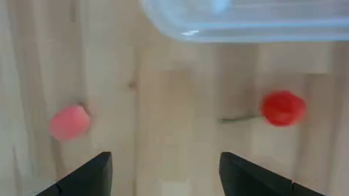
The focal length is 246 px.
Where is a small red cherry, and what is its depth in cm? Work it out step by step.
Location: (283, 109)
Opposite edges: (283, 90), (283, 126)
Apparent size = 126 − 90 = 36 px
Real size ≈ 2.5 cm
Distance = focal length × real size ÷ apparent size = 246 × 2.5 ÷ 36 = 17.1 cm
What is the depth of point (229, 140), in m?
0.189
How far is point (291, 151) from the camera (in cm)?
17.9
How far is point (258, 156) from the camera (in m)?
0.186
